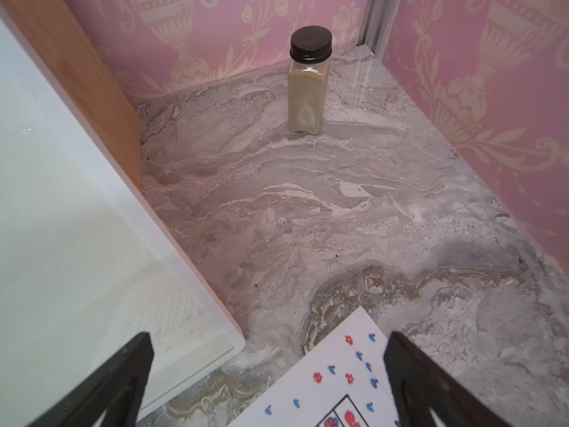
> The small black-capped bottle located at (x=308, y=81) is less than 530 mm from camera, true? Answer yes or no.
yes
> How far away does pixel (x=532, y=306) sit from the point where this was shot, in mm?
It's 235 mm away.
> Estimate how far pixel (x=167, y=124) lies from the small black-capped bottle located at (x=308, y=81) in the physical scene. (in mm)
About 225 mm, straight-line.
